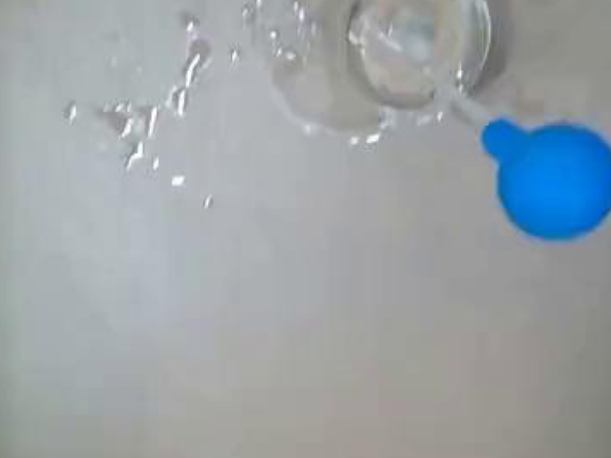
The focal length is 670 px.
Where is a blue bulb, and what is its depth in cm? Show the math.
Location: (558, 169)
Endpoints: (546, 238), (552, 124)
Size in pixels = √((552 − 546)² + (238 − 124)²) = 114 px
True size ≈ 3.3 cm
Depth = focal length × true size ÷ size in pixels = 670 × 3.3 ÷ 114 = 19.4 cm
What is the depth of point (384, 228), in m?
0.416
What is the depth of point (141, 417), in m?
0.525
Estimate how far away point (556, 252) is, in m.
0.388
